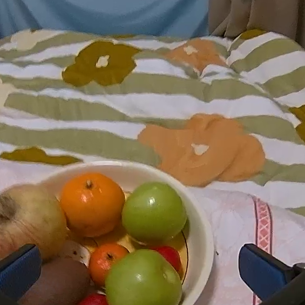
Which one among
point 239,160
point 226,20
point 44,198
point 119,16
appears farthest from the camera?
point 119,16

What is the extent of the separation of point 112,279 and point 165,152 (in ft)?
1.58

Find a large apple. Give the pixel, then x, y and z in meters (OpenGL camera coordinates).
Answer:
(23,220), at (-0.096, -0.050, -0.217)

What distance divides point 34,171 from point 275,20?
1066 mm

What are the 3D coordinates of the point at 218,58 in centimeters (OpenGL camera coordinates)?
(23.8, 33.8, -107.8)

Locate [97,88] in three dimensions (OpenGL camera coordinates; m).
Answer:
(-0.156, 0.184, -0.875)

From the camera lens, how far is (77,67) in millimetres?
977

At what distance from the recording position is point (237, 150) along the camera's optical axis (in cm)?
65.6

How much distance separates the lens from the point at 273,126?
70.0 centimetres

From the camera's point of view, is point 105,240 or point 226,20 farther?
point 226,20

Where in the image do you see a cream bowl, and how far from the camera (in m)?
(202, 237), 0.257 m

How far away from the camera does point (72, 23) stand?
57.44 inches

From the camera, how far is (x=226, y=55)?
3.653 ft

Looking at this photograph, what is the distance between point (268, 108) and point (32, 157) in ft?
1.90

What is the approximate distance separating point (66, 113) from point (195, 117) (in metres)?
0.33

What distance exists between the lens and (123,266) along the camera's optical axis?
203 mm

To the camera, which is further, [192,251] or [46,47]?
[46,47]

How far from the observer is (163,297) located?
189 millimetres

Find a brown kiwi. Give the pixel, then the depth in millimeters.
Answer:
(57, 285), 209 millimeters

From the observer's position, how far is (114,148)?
678 millimetres
